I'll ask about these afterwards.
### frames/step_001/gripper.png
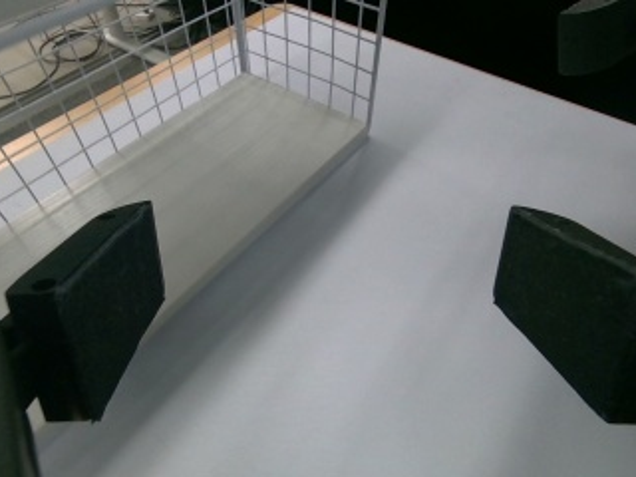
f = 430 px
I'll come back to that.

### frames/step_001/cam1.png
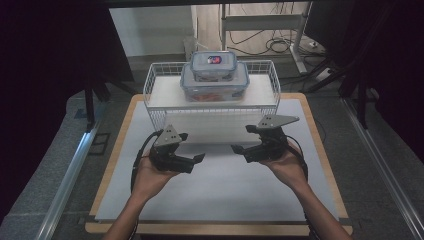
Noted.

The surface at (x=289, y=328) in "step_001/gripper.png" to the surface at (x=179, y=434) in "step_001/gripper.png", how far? about 8.9 cm
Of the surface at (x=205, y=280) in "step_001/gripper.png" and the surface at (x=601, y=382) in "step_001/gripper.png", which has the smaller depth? the surface at (x=601, y=382) in "step_001/gripper.png"
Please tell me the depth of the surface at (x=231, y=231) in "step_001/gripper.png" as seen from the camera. about 31.1 cm
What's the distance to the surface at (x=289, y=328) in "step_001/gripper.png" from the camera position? about 28.1 cm
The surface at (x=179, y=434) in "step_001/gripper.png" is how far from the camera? about 23.8 cm
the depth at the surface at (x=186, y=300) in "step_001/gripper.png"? about 28.0 cm
